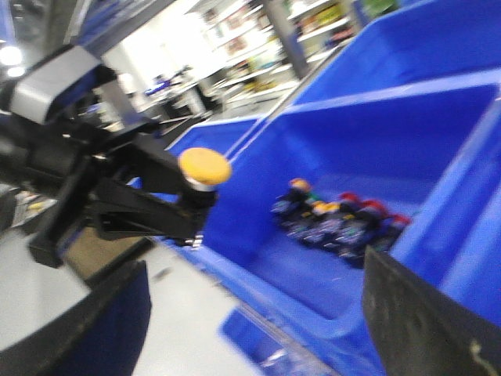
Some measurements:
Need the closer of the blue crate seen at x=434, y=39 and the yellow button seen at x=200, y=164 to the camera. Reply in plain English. The yellow button sits closer.
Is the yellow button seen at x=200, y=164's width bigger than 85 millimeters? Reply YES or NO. NO
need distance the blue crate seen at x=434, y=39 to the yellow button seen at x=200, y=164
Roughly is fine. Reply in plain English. approx 690 millimeters
